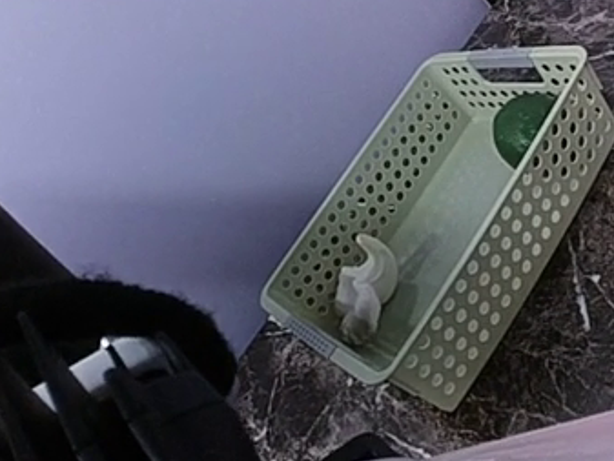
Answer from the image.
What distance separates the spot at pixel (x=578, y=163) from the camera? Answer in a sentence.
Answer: It's about 17.2 in away.
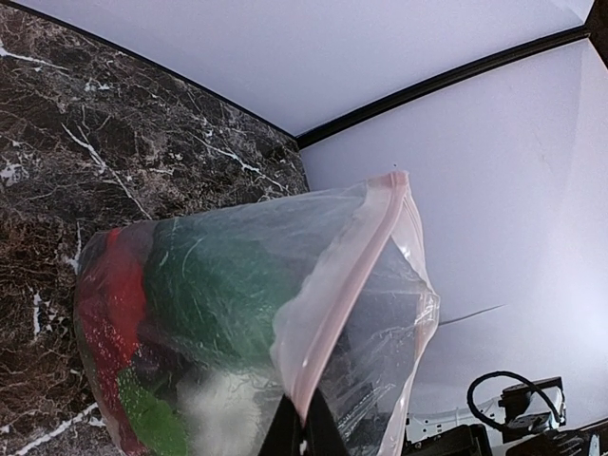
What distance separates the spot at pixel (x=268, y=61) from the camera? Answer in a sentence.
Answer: It's about 23.2 in away.
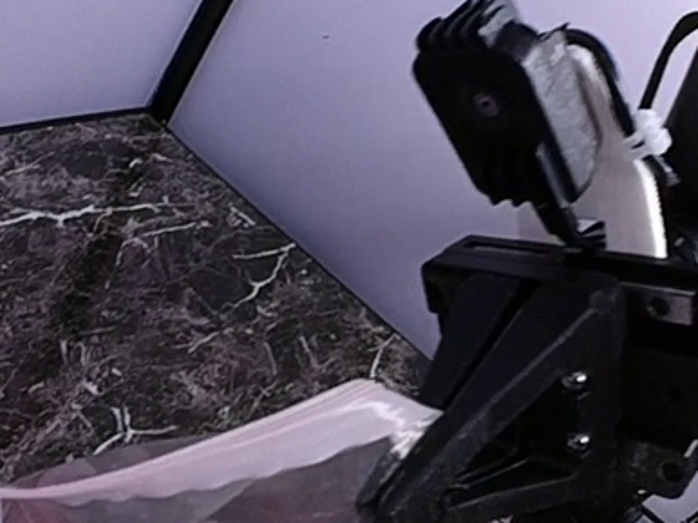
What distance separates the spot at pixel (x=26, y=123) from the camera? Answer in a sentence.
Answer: It's about 27.2 in away.
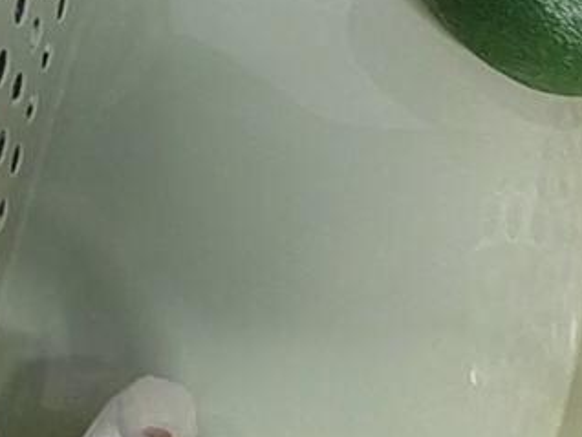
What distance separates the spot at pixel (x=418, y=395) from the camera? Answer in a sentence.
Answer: It's about 7.5 in away.
